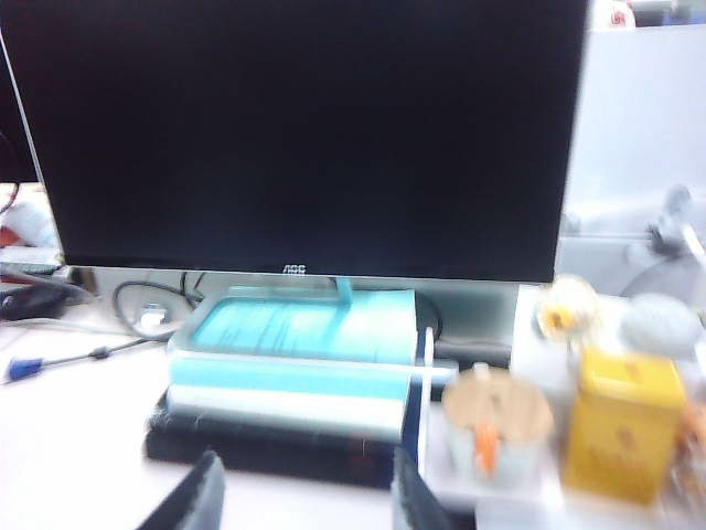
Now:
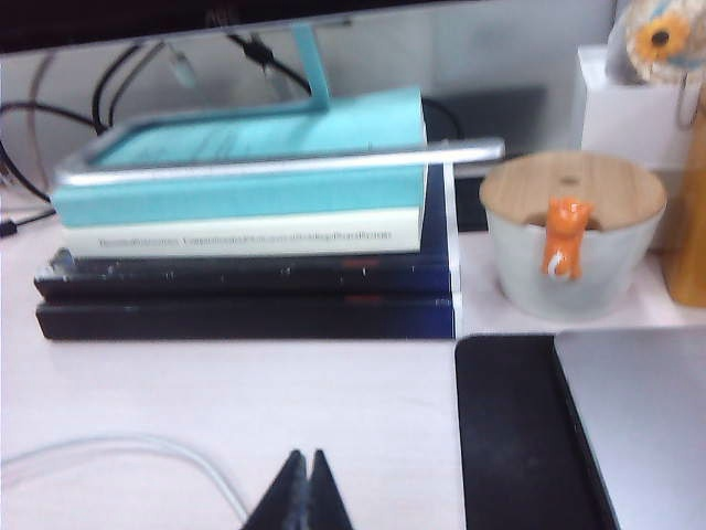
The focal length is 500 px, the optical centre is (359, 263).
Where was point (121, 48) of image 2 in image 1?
hidden
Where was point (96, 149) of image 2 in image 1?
[194, 326]
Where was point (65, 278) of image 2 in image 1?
[169, 422]
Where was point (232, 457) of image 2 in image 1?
out of view
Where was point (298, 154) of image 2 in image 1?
[329, 353]
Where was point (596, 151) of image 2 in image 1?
[518, 375]
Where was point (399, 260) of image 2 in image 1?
[387, 436]
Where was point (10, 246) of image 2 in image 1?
[107, 370]
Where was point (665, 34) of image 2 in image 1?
[559, 316]
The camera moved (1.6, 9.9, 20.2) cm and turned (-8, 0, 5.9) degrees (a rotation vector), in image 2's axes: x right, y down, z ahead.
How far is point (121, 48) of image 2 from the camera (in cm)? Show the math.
Match in image 1: hidden, so can't triangulate
Depth by eye ≈ 49.1 cm
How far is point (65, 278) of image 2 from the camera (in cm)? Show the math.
Match in image 1: (169, 422)
Lens distortion: small
Without the rotation = (169, 422) rotated by (8, 0, -5.9) degrees = (189, 366)
Parallax in x = 189 - 65 = 124 px
Pixels from centre = 189 - 359 = -170 px
Depth = (focal length · move right - pixels from centre · move ahead) / parallax = (500 · 1.6 - (-170) · 20.2) / 124 = (800 - (-3434)) / 124 = 4234 / 124 = 34.1 cm
